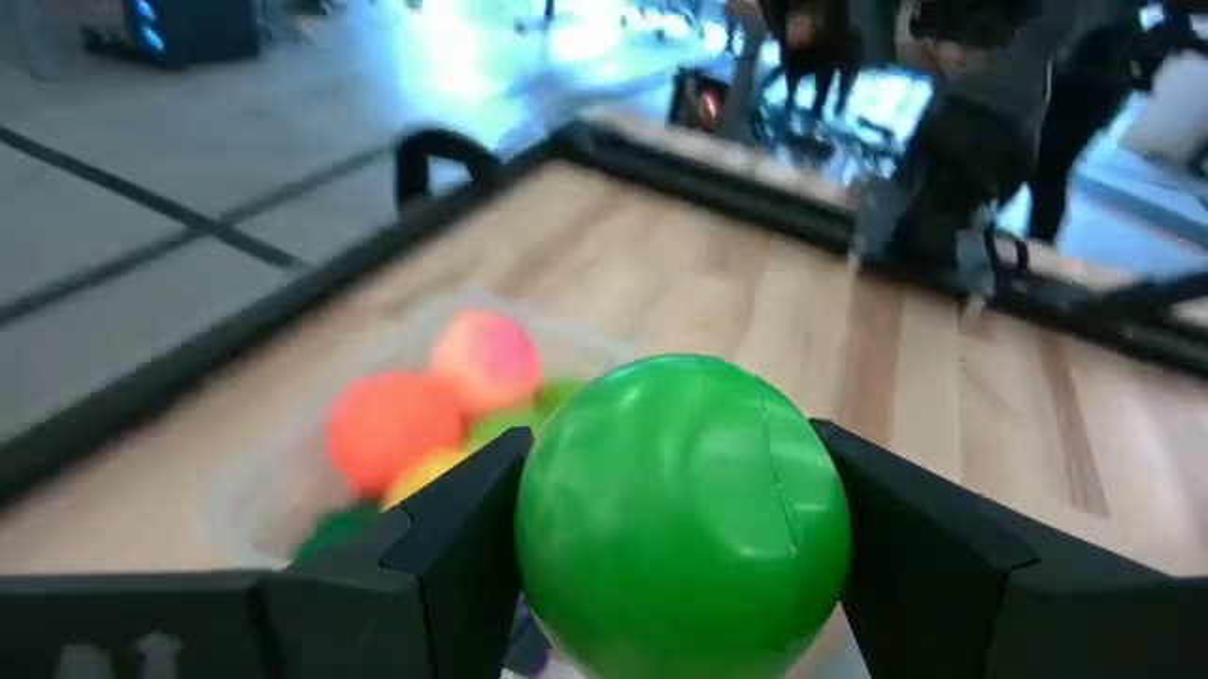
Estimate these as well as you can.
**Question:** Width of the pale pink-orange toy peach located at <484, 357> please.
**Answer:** about 4.3 cm

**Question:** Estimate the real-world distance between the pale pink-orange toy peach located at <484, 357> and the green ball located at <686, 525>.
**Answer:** about 20.9 cm

